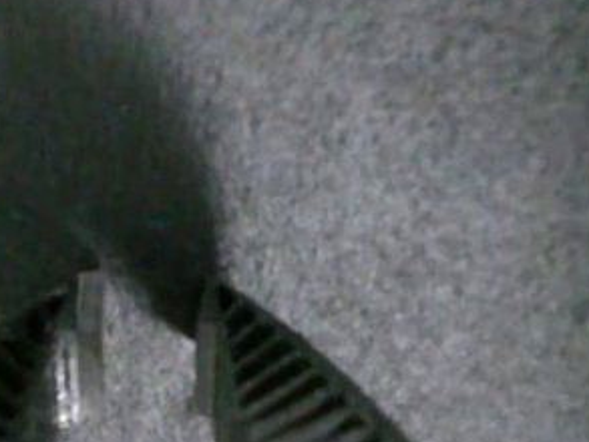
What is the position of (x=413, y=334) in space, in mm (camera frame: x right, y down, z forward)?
(16, 16, 133)

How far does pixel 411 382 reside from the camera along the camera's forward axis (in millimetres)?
137

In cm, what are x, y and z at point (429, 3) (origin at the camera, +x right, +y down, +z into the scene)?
(1.6, -2.6, 11.2)

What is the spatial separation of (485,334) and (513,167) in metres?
0.025

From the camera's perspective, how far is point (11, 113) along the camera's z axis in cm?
11.0

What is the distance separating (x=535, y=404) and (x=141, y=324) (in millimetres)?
59

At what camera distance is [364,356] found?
0.439 ft

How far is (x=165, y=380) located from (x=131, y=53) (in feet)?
0.159

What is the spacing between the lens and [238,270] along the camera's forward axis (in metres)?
0.125

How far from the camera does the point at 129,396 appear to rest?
0.430ft

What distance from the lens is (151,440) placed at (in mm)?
135

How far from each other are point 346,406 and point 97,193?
0.041m

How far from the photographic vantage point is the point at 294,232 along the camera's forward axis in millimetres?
123

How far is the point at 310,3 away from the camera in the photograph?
110 millimetres

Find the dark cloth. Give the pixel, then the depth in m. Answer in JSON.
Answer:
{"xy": [489, 117], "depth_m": 0.120}
